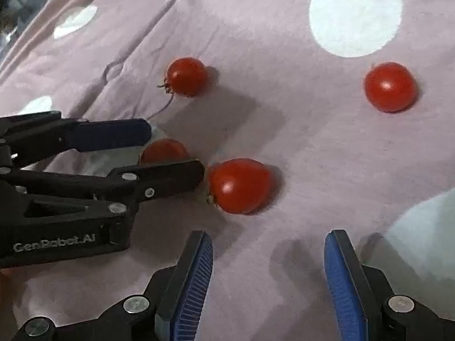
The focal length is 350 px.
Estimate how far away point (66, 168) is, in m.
0.215
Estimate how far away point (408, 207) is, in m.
0.142
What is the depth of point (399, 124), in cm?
17.7
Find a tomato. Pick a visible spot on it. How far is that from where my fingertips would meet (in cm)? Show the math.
Where the fingertips would meet: pixel (272, 245), depth ≈ 12.9 cm
Tomato: pixel (240, 183), depth ≈ 16.4 cm
Ahead = object depth - fingertip depth = 16.4 - 12.9 = 3.5 cm
Right of the fingertips ≈ -1.5 cm
Down from the fingertips ≈ -2.1 cm
Distance = √(ahead² + right² + down²) = √(3.5² + (-1.5)² + (-2.1)²) = 4.3 cm
